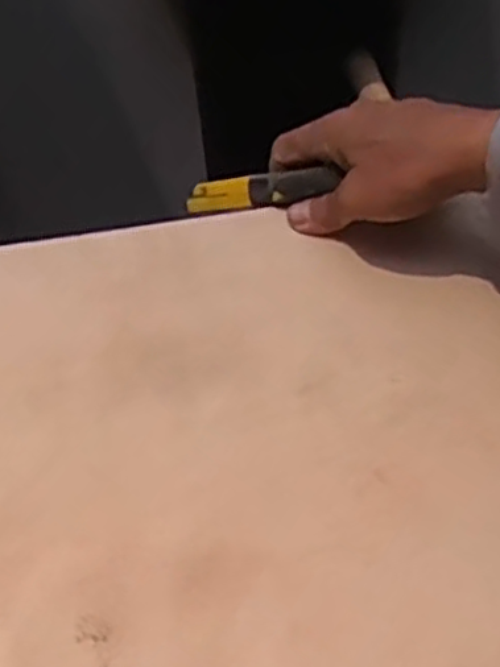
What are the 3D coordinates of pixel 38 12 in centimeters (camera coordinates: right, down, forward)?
(-43.7, -66.2, 174.9)

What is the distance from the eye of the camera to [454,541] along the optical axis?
0.464 meters

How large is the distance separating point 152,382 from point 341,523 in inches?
5.15

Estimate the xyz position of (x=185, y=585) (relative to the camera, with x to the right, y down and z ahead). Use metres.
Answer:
(-0.033, 0.131, 0.426)

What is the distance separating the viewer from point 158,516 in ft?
1.440

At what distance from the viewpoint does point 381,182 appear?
18.00 inches

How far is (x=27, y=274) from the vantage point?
468mm

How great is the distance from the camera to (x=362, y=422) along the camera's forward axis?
48.7 centimetres

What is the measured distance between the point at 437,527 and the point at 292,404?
106 mm

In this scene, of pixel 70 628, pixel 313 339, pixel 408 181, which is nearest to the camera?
pixel 70 628

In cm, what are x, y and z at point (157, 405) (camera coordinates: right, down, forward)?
(-5.2, 4.1, 46.6)

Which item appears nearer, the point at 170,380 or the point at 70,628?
the point at 70,628

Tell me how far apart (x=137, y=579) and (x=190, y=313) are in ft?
0.506

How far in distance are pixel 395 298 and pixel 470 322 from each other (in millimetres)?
46

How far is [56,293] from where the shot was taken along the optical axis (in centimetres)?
47.1

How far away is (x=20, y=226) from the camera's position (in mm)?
2115

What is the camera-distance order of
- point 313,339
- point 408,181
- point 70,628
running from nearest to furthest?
point 70,628
point 408,181
point 313,339

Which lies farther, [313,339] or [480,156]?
[313,339]

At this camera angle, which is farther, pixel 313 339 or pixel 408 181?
pixel 313 339

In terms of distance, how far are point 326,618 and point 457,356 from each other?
0.565 feet

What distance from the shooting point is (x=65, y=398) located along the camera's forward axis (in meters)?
0.450

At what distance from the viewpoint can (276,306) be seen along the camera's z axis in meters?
0.499

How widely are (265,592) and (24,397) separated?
165 mm
